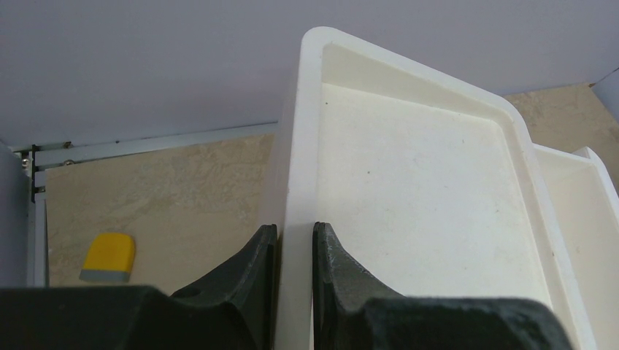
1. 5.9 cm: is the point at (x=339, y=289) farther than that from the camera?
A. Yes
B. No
A
